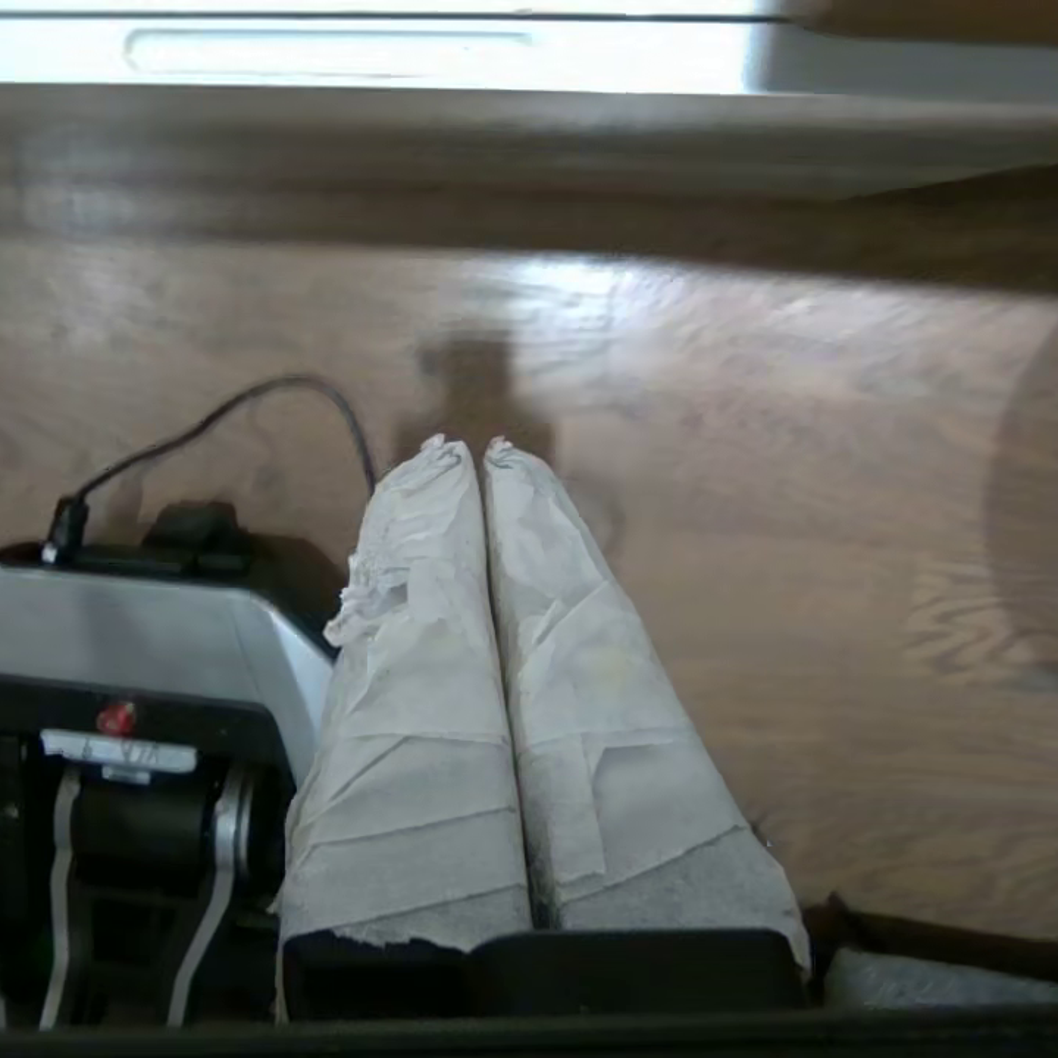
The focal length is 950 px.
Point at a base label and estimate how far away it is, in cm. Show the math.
Location: (125, 753)
Opposite edges: (42, 742), (198, 761)
Apparent span = √((198 - 42)² + (761 - 742)²) = 157 px
Real span ≈ 13.3 cm
Distance from the camera = focal length × real span / apparent span = 950 × 13.3 / 157 = 80.5 cm
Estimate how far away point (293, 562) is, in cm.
96.5
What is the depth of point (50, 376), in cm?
95.6
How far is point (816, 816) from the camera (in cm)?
95.2
